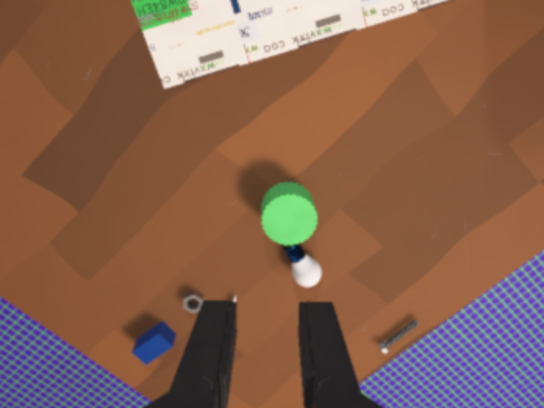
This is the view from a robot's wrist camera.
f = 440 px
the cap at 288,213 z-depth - 31.9 cm
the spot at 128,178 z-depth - 33.5 cm
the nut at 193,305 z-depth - 37.7 cm
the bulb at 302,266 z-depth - 34.5 cm
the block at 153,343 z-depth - 37.4 cm
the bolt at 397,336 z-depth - 39.0 cm
